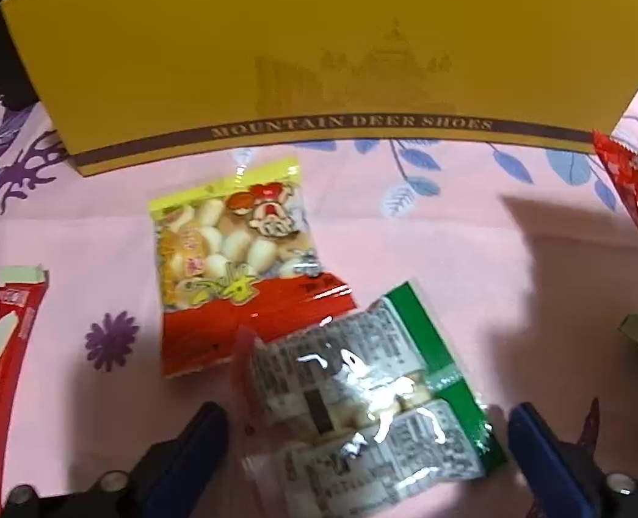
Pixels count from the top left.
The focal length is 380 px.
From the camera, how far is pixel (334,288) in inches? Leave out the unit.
5.1
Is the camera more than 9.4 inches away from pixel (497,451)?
No.
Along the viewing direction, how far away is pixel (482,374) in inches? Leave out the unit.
4.7
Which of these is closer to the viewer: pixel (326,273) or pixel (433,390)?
pixel (433,390)
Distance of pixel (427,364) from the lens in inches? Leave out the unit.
4.2
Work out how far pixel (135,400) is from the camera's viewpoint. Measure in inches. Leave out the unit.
4.6
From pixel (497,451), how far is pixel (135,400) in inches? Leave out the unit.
5.0
